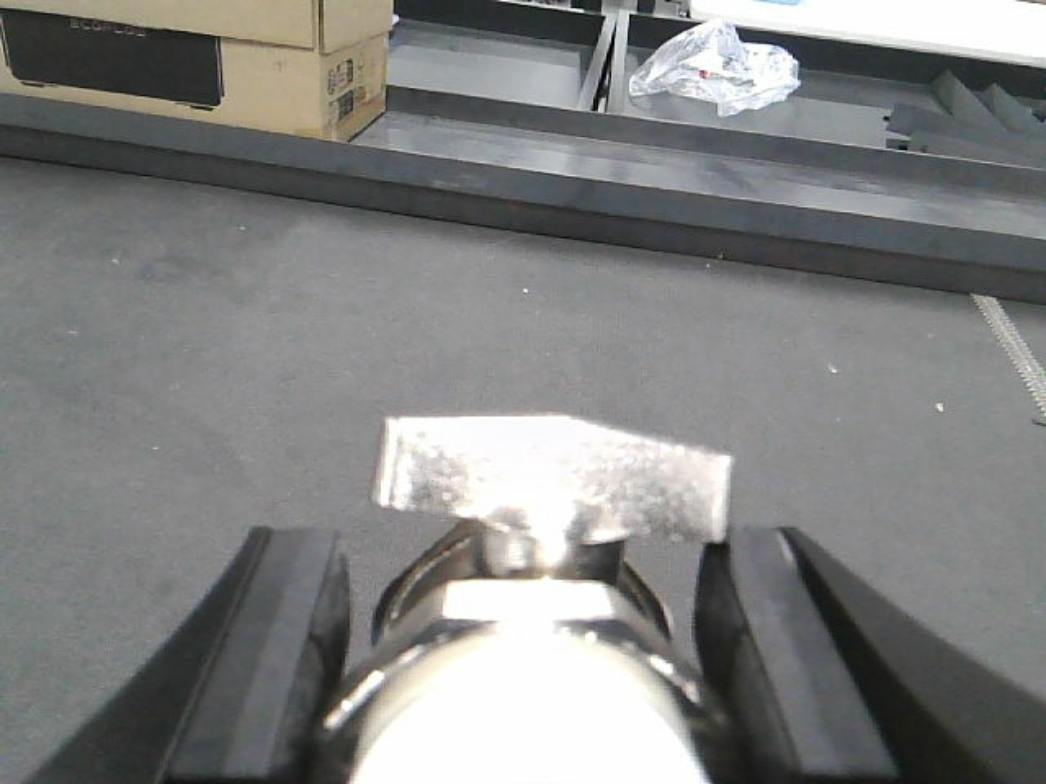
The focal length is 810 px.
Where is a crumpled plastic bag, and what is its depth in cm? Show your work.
Position in the image: (715, 64)
Endpoints: (653, 53), (800, 86)
Size in the image = √((800 − 653)² + (86 − 53)²) = 151 px
Real size ≈ 29.9 cm
Distance from the camera = focal length × real size ÷ size in the image = 810 × 29.9 ÷ 151 = 160.4 cm
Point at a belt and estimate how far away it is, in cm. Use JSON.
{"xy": [245, 327], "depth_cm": 74.9}
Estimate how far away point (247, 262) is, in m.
0.832
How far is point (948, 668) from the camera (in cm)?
7.9
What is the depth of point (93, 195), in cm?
90.4
